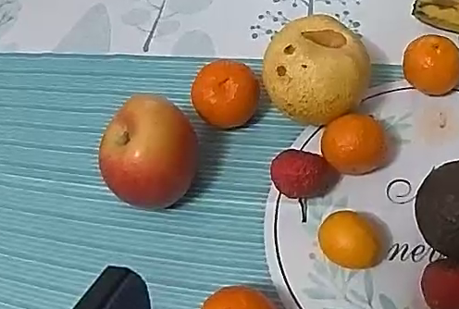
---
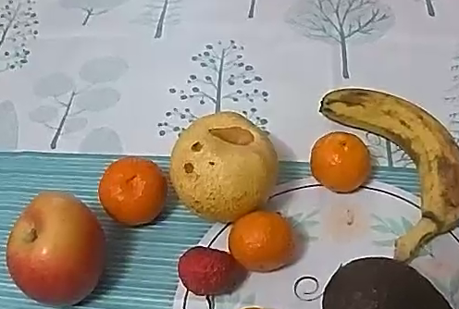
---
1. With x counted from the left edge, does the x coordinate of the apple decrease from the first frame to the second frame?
yes
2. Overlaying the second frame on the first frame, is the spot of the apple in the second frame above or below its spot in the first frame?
below
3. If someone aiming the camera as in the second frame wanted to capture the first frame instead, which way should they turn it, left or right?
left
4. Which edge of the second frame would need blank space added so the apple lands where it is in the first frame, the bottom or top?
bottom
